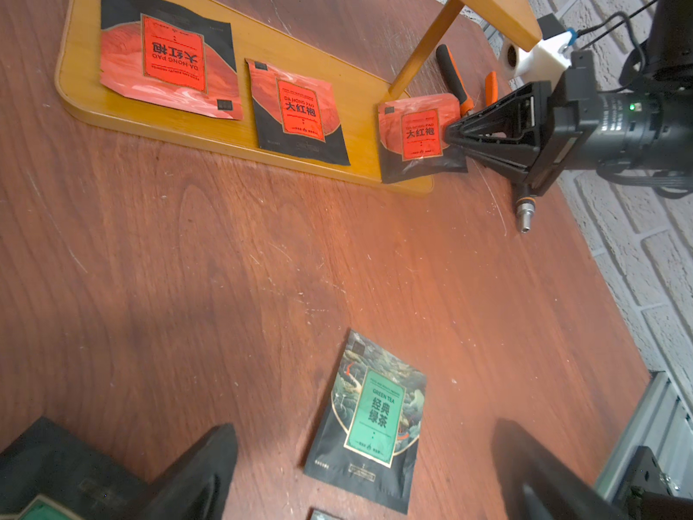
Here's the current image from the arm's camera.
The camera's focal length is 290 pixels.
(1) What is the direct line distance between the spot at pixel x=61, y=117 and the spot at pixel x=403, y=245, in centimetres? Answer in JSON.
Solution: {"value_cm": 24.9}
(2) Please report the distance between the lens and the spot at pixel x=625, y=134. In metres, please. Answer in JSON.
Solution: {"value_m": 0.228}
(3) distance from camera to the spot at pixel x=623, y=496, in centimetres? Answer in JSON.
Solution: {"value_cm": 29.6}
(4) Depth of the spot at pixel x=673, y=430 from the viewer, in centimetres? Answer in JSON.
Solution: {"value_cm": 40.9}
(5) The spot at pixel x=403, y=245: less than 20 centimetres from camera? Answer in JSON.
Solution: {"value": false}
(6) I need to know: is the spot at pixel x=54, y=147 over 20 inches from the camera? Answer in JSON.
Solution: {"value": false}
